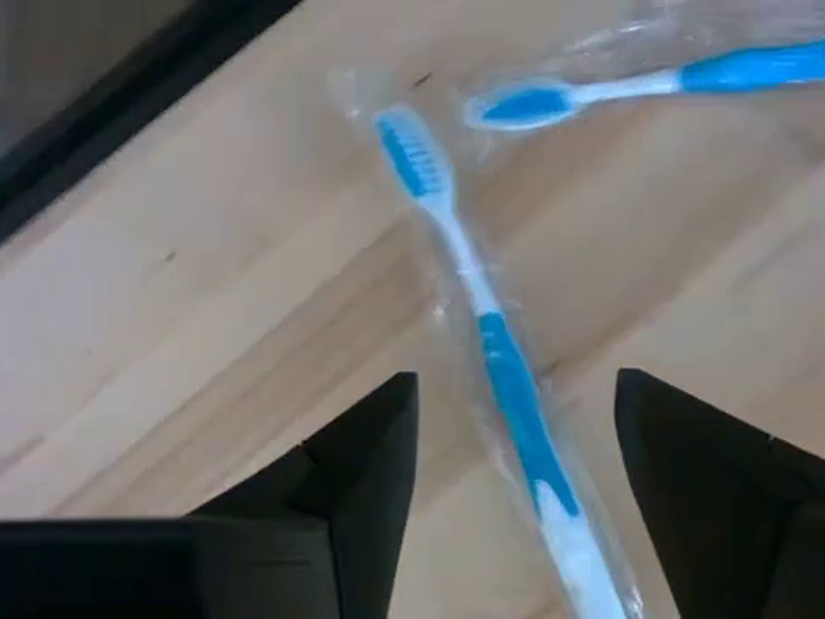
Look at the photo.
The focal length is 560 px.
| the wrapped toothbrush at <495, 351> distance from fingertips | 2 inches |
